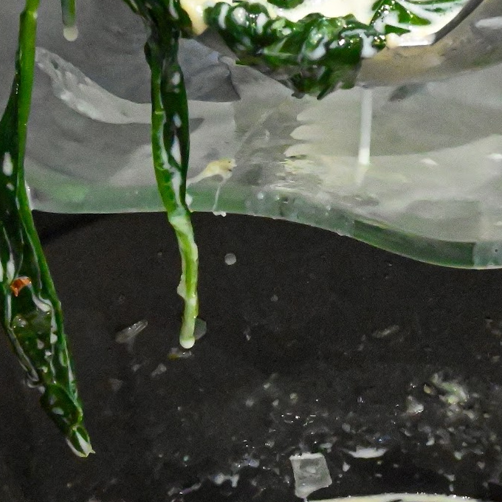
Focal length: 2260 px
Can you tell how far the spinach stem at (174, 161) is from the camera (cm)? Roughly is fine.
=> In this image, the depth of the spinach stem at (174, 161) is roughly 36 centimetres.
